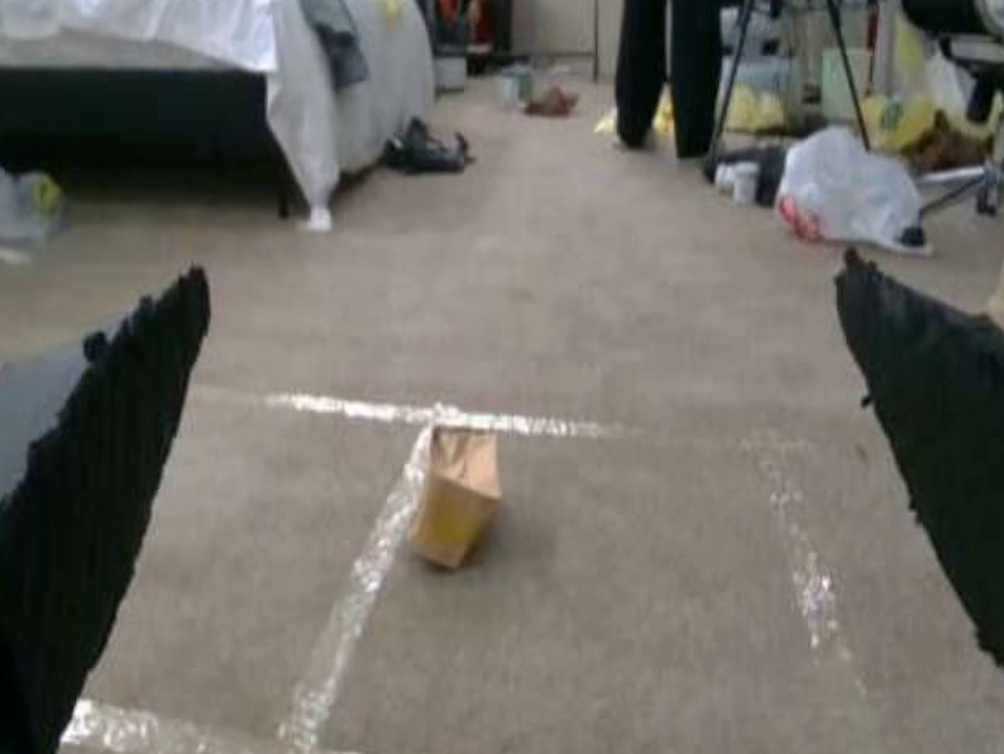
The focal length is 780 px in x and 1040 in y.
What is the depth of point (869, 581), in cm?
90.0
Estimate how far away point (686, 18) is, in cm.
276.2
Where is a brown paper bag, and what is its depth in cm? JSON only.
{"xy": [461, 499], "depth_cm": 91.9}
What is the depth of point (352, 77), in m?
2.503
